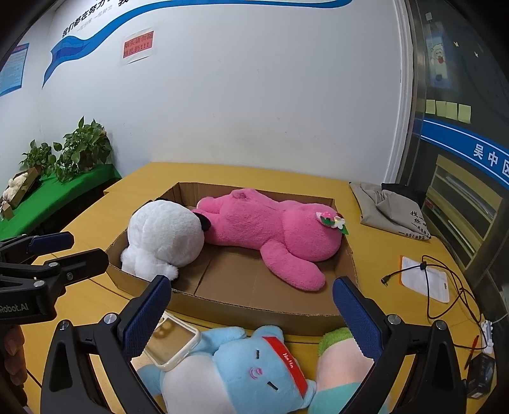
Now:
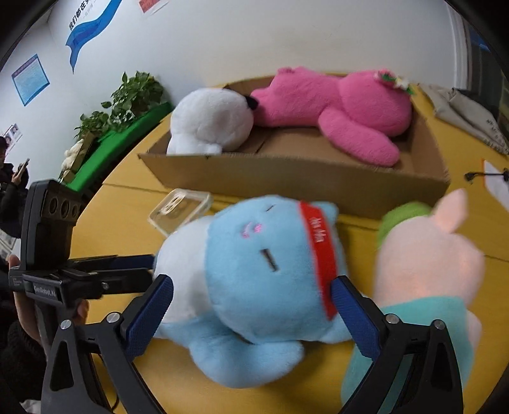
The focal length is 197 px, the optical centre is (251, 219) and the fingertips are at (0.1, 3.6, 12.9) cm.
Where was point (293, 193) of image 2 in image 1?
[247, 322]
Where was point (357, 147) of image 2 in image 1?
[291, 278]
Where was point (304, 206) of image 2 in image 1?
[274, 347]
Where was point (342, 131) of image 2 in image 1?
[281, 265]
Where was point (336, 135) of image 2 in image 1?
[275, 267]
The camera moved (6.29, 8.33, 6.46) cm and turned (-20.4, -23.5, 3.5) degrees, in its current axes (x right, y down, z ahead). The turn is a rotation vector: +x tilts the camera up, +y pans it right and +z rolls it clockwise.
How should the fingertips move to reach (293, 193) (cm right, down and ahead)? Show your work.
In image 1: (247, 322)
Lens distortion: too large to triangulate
Depth ≈ 21.9 cm
Right of the camera ≈ 4.8 cm
Down from the camera ≈ -3.0 cm
From the fingertips = (right, down, depth) - fingertips = (4.8, -3.0, 21.9) - (0.1, 3.6, 12.9) = (4.7, -6.6, 9.0) cm
Between the fingers? no
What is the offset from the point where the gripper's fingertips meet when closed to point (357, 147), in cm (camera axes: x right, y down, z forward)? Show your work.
In image 1: (291, 278)
Lens distortion: too large to triangulate
Depth ≈ 23.6 cm
Right of the camera ≈ 15.0 cm
Down from the camera ≈ -10.2 cm
From the fingertips = (right, down, depth) - fingertips = (15.0, -10.2, 23.6) - (0.1, 3.6, 12.9) = (14.9, -13.8, 10.7) cm
Between the fingers? no
